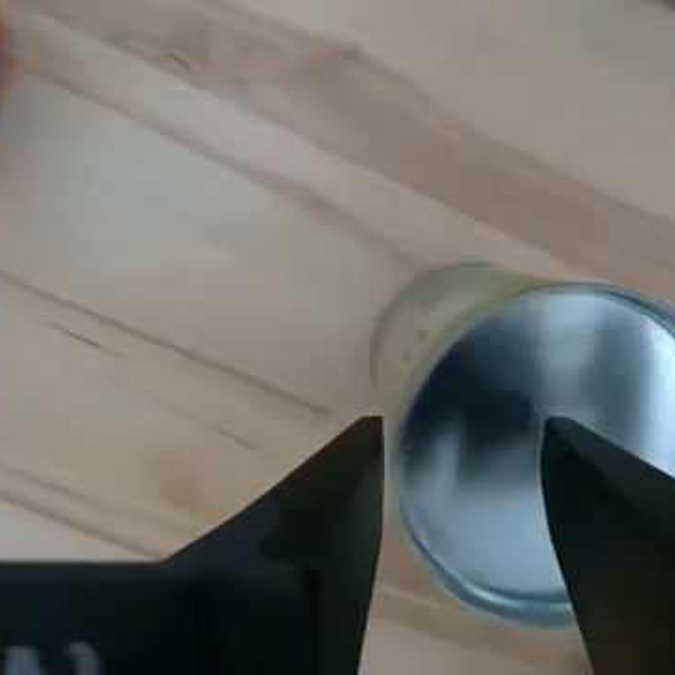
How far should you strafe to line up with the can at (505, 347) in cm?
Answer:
0.8 centimetres to the right.
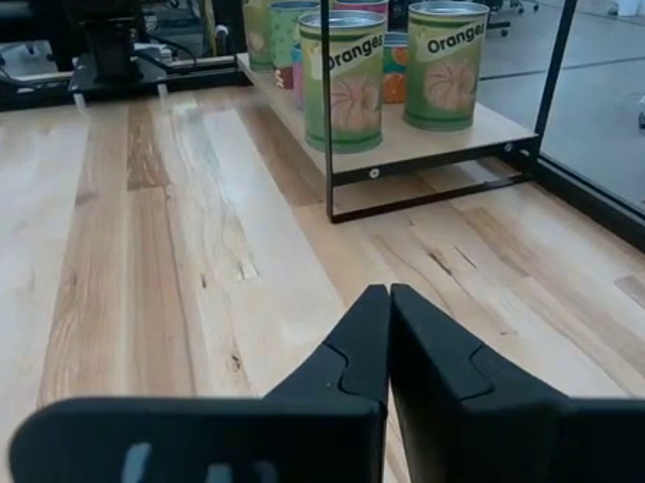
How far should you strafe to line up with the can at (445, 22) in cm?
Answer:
7.3 centimetres to the right.
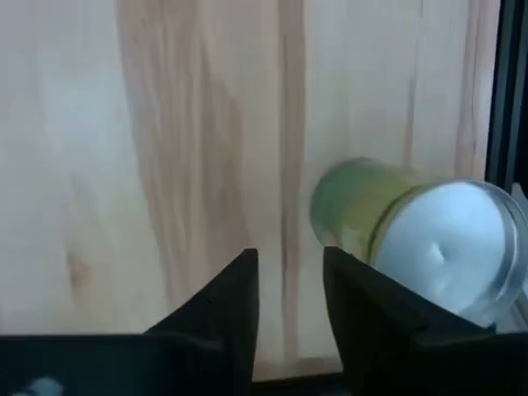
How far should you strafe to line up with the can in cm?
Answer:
5.4 centimetres to the right.
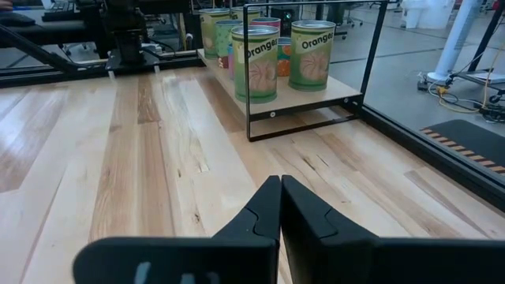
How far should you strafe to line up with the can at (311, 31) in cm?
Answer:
7.3 centimetres to the right.
